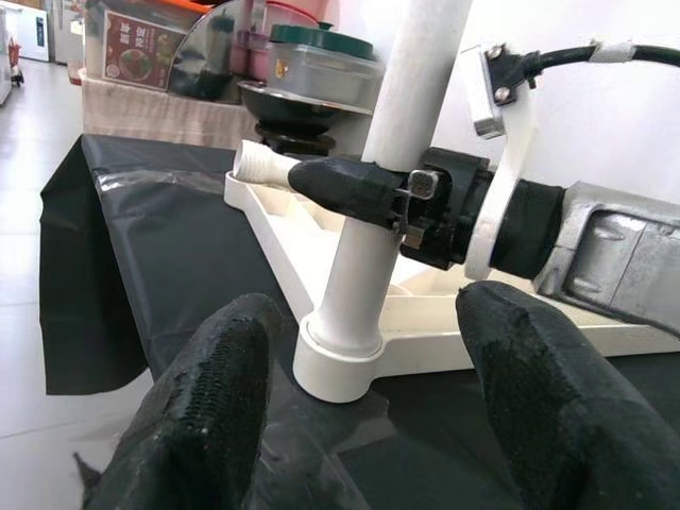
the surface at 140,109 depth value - 128.9 centimeters
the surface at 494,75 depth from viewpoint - 19.0 centimeters
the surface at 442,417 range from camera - 28.2 centimeters
